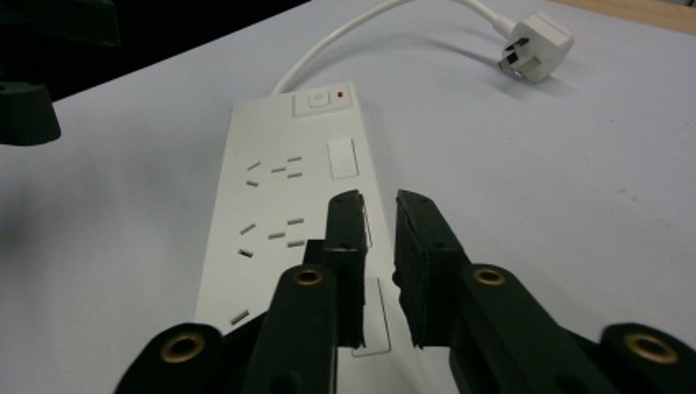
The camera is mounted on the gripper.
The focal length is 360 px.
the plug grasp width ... 0.037 m.
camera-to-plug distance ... 0.227 m.
